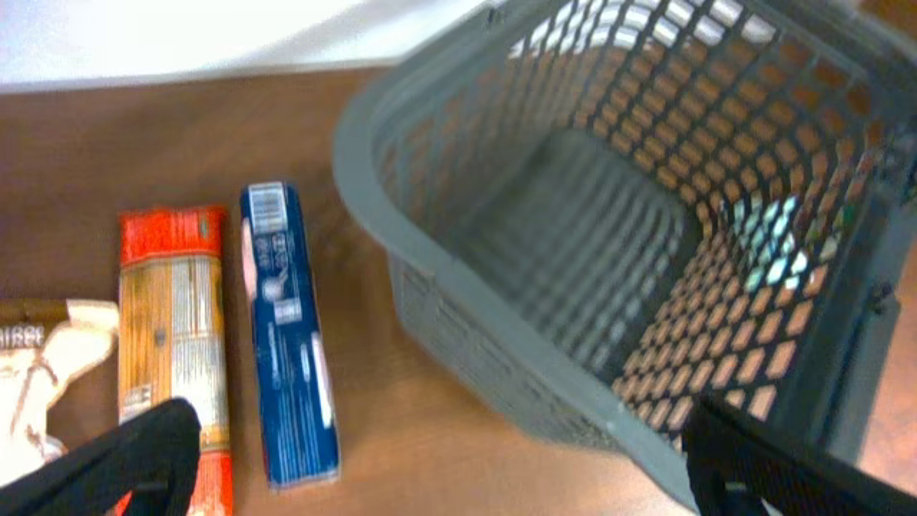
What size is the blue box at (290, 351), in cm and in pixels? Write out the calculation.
Real size ≈ 26.9 cm
Edge pixels: (272, 182), (305, 482)
Apparent size = √((305 − 272)² + (482 − 182)²) = 302 px
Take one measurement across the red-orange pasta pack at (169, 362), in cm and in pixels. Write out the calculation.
Real size ≈ 8.9 cm
Edge pixels: (118, 364), (225, 360)
Apparent size = √((225 − 118)² + (364 − 360)²) = 107 px
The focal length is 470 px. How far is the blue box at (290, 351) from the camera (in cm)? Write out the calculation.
Distance from the camera = focal length × real size ÷ apparent size = 470 × 26.9 ÷ 302 = 41.9 cm
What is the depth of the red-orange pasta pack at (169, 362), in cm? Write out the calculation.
Distance from the camera = focal length × real size ÷ apparent size = 470 × 8.9 ÷ 107 = 39.1 cm
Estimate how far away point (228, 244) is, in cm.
49.0
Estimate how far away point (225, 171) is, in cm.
52.6
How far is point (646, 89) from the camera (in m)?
0.535
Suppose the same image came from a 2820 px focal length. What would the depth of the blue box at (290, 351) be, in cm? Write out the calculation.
Distance from the camera = focal length × real size ÷ apparent size = 2820 × 26.9 ÷ 302 = 251.2 cm
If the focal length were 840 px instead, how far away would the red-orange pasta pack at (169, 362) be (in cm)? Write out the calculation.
Distance from the camera = focal length × real size ÷ apparent size = 840 × 8.9 ÷ 107 = 69.9 cm
